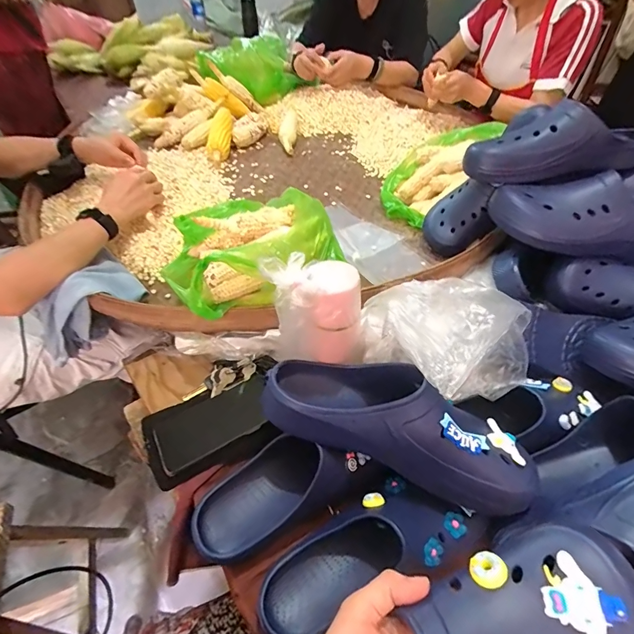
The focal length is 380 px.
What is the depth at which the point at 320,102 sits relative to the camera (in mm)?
1247

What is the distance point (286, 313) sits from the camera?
42.8 cm

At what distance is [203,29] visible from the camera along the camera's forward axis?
1.919m

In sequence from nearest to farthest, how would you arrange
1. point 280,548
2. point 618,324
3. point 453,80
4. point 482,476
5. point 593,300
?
point 482,476 < point 280,548 < point 618,324 < point 593,300 < point 453,80

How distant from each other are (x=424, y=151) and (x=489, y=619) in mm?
922

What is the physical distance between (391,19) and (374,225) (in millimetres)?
1025

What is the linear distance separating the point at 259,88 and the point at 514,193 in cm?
102.9

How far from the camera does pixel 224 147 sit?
1049 millimetres

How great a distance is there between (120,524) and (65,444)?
0.413 meters

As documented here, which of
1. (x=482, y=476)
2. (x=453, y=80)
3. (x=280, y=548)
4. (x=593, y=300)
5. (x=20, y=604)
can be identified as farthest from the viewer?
(x=453, y=80)

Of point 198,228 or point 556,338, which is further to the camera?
point 198,228

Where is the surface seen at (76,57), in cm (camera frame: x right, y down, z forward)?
(-119.3, -129.0, 188.6)

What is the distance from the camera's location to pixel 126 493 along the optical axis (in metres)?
1.193

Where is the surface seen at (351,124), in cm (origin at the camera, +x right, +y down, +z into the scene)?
(10.9, -61.4, 121.1)

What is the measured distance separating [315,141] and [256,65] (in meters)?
0.364

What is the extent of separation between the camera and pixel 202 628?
48.7 cm

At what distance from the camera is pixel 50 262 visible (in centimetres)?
66.3

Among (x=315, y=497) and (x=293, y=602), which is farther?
(x=315, y=497)

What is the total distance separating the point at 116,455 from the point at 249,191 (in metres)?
0.964

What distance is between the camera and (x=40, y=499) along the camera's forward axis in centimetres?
117.5

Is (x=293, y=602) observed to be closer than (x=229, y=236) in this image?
Yes

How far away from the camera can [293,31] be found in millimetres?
2131

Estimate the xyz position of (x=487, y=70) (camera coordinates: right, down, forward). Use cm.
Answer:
(54.2, -78.5, 121.1)
